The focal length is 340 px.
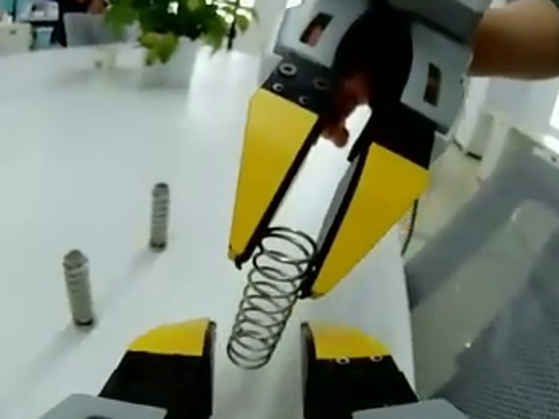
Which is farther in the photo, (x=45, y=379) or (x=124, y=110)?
(x=124, y=110)

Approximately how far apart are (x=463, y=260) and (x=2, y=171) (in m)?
0.49

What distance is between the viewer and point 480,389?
0.21 m

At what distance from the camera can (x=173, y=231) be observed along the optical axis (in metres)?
0.29

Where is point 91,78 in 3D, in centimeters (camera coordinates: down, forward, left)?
(-31.3, 70.7, 46.8)

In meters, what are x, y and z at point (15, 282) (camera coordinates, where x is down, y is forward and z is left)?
(0.060, 0.187, 0.186)

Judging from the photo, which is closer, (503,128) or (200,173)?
(200,173)

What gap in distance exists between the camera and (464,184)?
314.6 centimetres

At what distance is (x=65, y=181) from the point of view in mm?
314

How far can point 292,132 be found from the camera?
0.308ft

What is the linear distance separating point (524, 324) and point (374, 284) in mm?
142

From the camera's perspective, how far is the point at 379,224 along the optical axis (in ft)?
0.29

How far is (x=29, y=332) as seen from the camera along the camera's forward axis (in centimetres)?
16.2

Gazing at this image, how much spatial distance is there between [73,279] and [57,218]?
134mm

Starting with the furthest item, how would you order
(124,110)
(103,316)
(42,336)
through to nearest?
(124,110) > (103,316) > (42,336)

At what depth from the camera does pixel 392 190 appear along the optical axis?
92 mm
